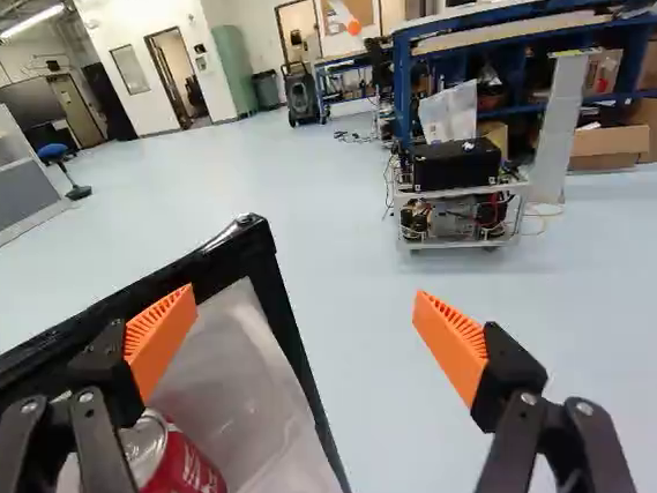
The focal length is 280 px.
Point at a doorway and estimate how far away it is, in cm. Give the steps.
Pixel: (298, 24)
Edge pixels: (280, 34), (317, 27)
Span in pixels = sqrt((317 - 280)^2 + (34 - 27)^2) = 38 px
Actual span ≈ 80.1 cm
Distance from the camera = focal length * actual span / span in pixels = 280 * 80.1 / 38 = 590.2 cm
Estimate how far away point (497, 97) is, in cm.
176.5
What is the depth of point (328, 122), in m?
4.525
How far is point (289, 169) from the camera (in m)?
2.880
